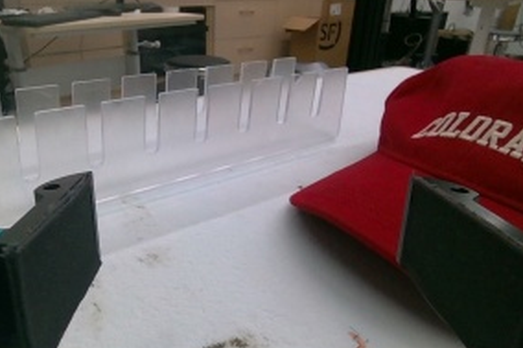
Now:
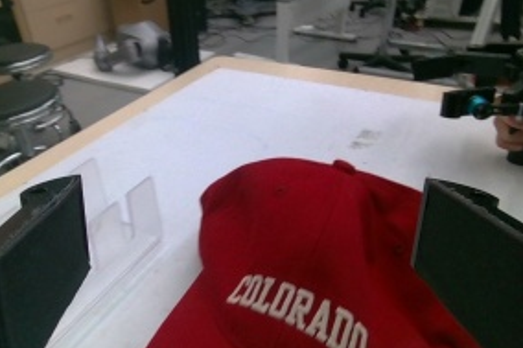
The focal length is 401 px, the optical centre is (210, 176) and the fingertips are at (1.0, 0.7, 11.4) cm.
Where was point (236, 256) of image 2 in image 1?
[427, 111]
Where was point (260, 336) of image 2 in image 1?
[445, 153]
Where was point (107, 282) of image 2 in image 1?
[280, 151]
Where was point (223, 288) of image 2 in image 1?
[409, 131]
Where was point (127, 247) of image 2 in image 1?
[305, 134]
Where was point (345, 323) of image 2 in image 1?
out of view
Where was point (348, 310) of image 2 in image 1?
out of view
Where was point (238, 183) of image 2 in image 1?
[434, 74]
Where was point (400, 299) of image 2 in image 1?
out of view
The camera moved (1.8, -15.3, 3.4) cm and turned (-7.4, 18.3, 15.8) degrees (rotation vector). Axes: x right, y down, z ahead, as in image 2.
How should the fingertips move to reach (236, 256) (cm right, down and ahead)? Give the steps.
Same point in image 1: (427, 111)
Lens distortion: small
With the camera's turn undone = (427, 111) rotated by (7.4, -18.3, -15.8) degrees = (258, 29)
Shift in y = 29 - 256 = -227 px
Pixels from centre = 29 - 176 = -147 px
Depth = (focal length · move down - pixels from centre · move ahead) / shift = (401 · (-15.3) - (-147) · 3.4) / (-227) = (-6135.3 - (-499.8)) / (-227) = -5635.5 / (-227) = 24.8 cm
Right of the camera = (x - centre x) · depth / focal length = (236 - 210) · 24.8 / 401 = 1.6 cm
Down from the camera = (y - centre y) · depth / focal length = (256 - 176) · 24.8 / 401 = 4.9 cm
From the fingertips = (right, down, depth) - fingertips = (1.6, 4.9, 24.8) - (1.0, 0.7, 11.4) = (0.6, 4.2, 13.4) cm
If I closed now, would that point be between the fingertips? no
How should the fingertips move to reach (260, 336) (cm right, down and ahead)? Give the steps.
Same point in image 1: (445, 153)
Lens distortion: small
With the camera's turn undone = (445, 153) rotated by (7.4, -18.3, -15.8) degrees = (281, 65)
Shift in y = 65 - 336 = -271 px
Pixels from centre = 65 - 176 = -111 px
Depth = (focal length · move down - pixels from centre · move ahead) / shift = (401 · (-15.3) - (-111) · 3.4) / (-271) = (-6135.3 - (-377.4)) / (-271) = -5757.9 / (-271) = 21.2 cm
Right of the camera = (x - centre x) · depth / focal length = (260 - 210) · 21.2 / 401 = 2.6 cm
Down from the camera = (y - centre y) · depth / focal length = (336 - 176) · 21.2 / 401 = 8.5 cm
From the fingertips = (right, down, depth) - fingertips = (2.6, 8.5, 21.2) - (1.0, 0.7, 11.4) = (1.6, 7.8, 9.8) cm
If I closed now, would that point be between the fingertips? no
